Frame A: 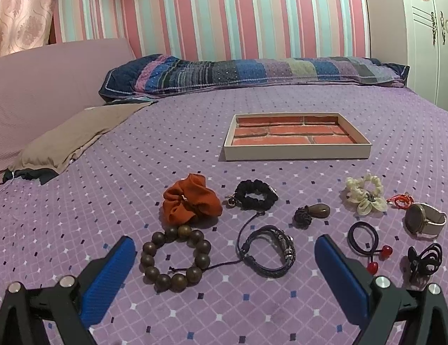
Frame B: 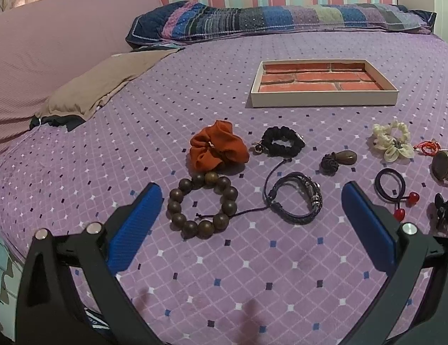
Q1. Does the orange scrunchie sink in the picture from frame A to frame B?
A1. no

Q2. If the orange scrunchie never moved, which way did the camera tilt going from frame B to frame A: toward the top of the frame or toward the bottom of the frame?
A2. toward the top of the frame

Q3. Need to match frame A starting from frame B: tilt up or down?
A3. up

